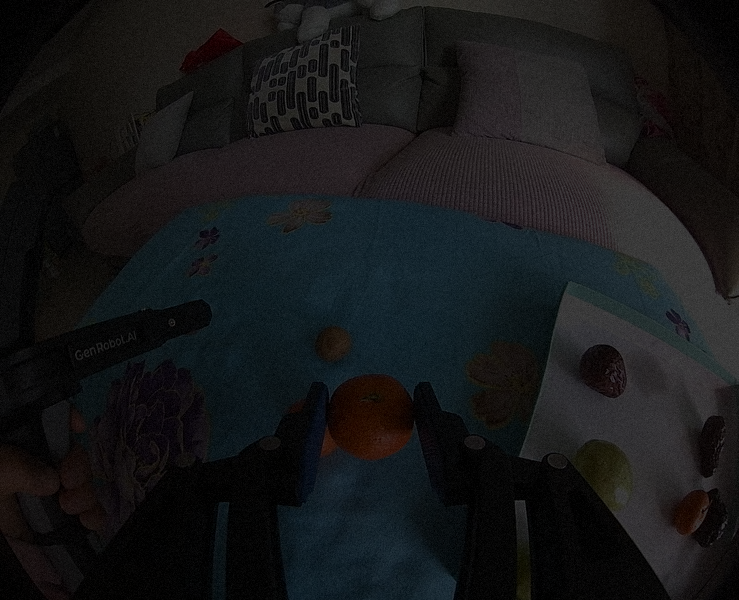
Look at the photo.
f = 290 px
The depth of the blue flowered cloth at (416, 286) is 24.4 cm.
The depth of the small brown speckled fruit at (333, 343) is 19.6 cm.
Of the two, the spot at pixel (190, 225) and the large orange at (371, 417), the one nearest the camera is the large orange at (371, 417).
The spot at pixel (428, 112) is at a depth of 69.3 cm.
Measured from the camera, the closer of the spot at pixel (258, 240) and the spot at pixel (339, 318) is the spot at pixel (339, 318).
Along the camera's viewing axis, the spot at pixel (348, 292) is 24.8 cm out.
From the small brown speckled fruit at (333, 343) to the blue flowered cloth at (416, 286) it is 9.4 cm.
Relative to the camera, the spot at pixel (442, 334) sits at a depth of 21.1 cm.
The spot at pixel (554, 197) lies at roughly 33.4 cm from the camera.
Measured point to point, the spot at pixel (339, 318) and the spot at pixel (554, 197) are 37.3 cm apart.
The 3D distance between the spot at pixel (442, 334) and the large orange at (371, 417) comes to 12.4 cm.
